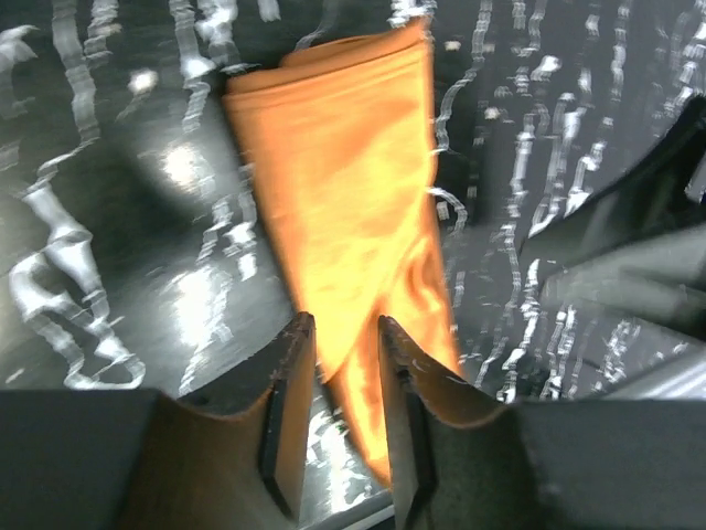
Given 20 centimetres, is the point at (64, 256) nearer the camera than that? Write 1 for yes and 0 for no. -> 1
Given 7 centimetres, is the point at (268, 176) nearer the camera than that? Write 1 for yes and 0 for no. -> 0
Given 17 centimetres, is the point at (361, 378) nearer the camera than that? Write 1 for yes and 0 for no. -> 0
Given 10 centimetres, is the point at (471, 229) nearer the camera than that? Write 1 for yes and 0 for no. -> 0
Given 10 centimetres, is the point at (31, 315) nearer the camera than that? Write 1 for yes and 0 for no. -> 0
